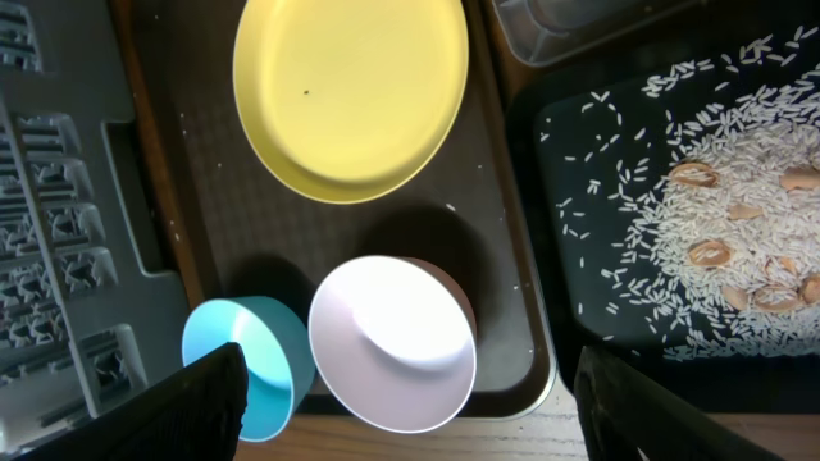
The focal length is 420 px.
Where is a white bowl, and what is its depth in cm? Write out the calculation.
Pixel: (391, 324)
Endpoints: (311, 344), (474, 344)
Span in pixels = 474 - 311 = 163 px
True span ≈ 11.3 cm
Depth = focal length × true span / span in pixels = 420 × 11.3 / 163 = 29.1 cm
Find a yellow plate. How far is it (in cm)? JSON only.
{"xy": [351, 64], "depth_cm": 29.6}
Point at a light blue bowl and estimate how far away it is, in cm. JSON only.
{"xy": [272, 364], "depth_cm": 37.3}
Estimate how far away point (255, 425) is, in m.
0.345
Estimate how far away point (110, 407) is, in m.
0.343
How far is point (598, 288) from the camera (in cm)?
25.3
